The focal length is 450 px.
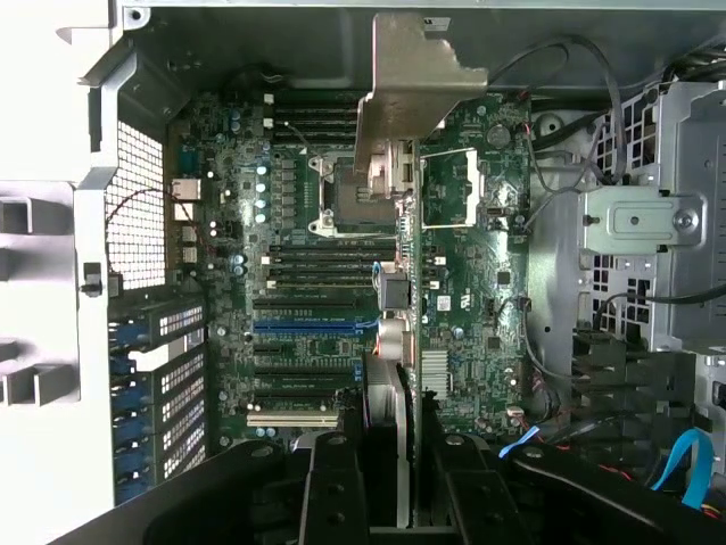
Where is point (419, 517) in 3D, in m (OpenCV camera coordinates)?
(0.015, 0.064, 0.115)

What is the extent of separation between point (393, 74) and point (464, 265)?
1.035ft

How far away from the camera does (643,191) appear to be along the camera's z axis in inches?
12.51

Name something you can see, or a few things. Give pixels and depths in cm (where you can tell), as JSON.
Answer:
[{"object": "gpu", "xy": [410, 283]}, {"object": "drive cage", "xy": [636, 221], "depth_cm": 31.9}]

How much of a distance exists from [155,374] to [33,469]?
0.250 metres

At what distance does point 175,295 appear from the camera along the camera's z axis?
361 millimetres

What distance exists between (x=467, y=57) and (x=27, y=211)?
1.228ft

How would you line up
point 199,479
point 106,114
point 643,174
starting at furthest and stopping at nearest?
1. point 643,174
2. point 106,114
3. point 199,479

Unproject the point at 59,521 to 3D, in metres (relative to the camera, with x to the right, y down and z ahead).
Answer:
(-0.293, 0.241, 0.424)

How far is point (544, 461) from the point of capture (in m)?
0.098

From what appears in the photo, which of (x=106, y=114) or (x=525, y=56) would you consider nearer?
(x=106, y=114)

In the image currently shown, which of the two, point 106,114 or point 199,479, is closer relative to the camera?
point 199,479

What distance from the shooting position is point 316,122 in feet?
1.275

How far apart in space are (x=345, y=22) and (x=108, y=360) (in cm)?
24.2

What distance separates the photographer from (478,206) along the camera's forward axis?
1.139 ft

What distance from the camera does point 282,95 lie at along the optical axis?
15.06 inches

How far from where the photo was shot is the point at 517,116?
39.2 cm

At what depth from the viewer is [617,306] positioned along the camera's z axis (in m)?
0.368
